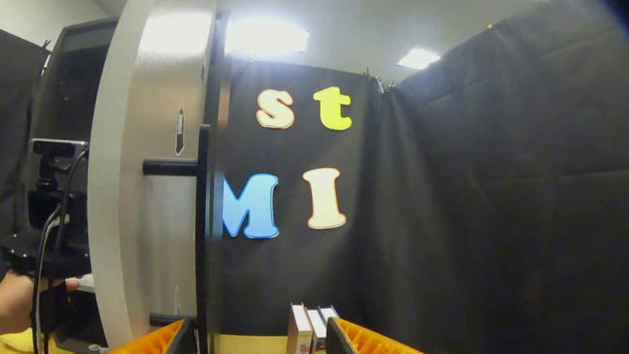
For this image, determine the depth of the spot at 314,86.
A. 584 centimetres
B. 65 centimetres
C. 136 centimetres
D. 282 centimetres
C
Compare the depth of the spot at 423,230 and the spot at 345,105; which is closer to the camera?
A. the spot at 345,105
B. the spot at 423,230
B
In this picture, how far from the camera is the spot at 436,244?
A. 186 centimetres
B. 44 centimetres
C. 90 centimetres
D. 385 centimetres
C
